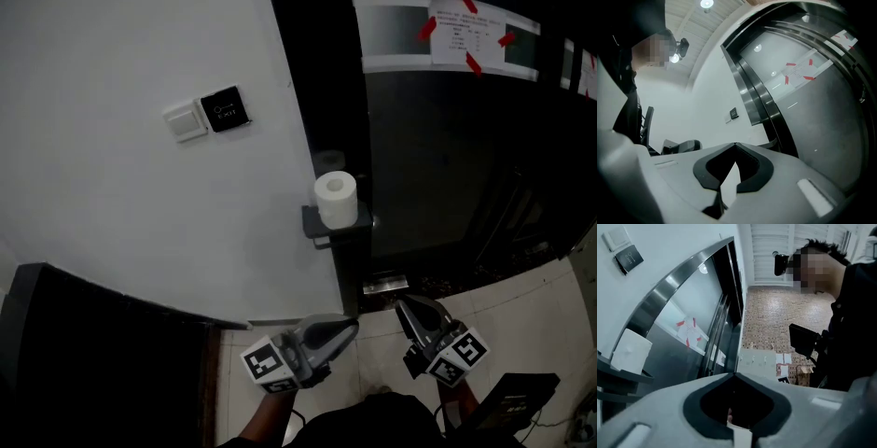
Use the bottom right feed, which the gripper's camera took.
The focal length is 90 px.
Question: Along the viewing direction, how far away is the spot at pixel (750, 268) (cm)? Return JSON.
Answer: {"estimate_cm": 375.2}

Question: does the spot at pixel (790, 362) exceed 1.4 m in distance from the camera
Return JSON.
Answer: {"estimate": true}

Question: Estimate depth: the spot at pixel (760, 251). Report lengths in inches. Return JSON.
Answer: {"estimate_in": 122.2}

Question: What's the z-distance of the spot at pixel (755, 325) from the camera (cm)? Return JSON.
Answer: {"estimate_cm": 304.9}

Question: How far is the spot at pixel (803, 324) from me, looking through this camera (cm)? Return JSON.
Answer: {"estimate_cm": 278.7}

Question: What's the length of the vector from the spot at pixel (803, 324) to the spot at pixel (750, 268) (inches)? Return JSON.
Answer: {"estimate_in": 143.2}

